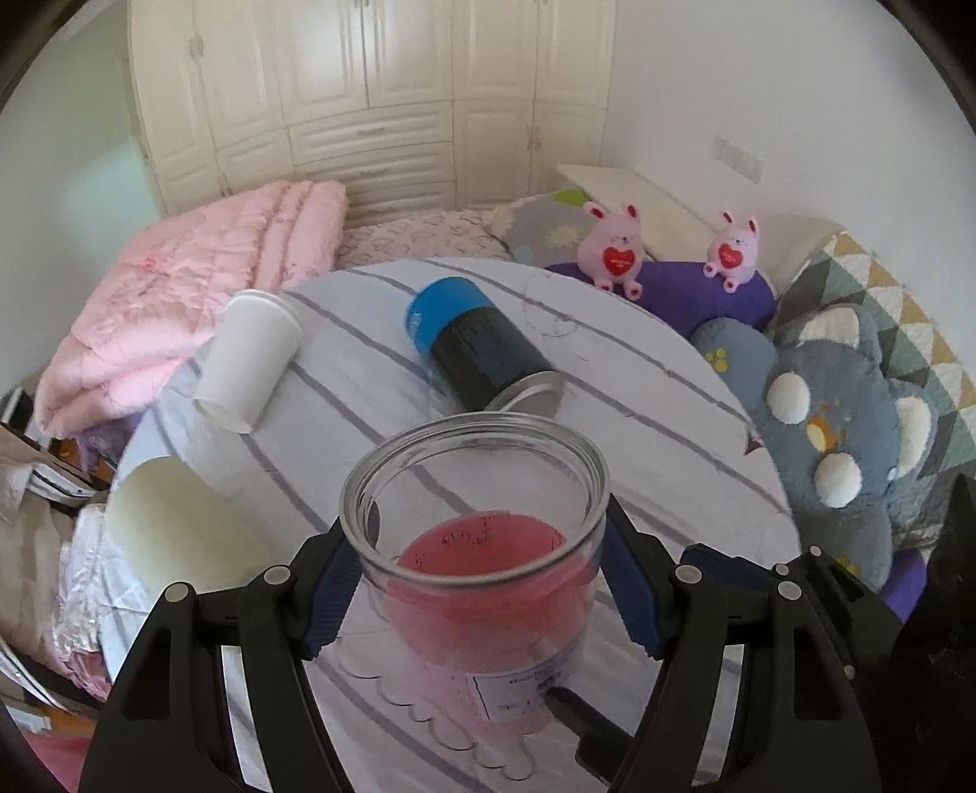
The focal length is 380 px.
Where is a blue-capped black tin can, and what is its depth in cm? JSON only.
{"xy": [482, 356], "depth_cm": 21.4}
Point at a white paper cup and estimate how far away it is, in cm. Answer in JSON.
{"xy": [259, 334], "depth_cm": 23.6}
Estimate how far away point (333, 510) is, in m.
0.21
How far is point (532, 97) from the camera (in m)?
1.36
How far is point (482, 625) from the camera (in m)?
0.08
